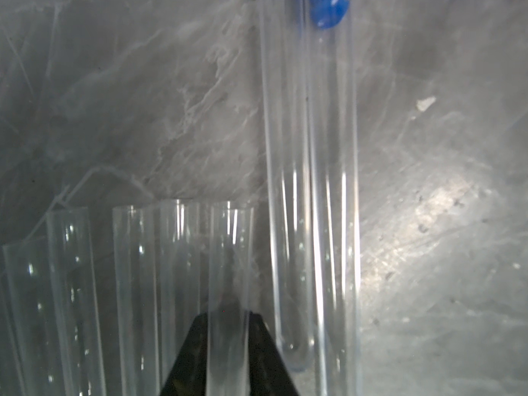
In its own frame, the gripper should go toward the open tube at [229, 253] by 0.3 centimetres to the left and 1.7 centimetres up.
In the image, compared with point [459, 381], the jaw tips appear higher.
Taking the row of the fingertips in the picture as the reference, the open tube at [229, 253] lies above it.
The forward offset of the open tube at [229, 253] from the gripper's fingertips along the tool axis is 1.8 centimetres.
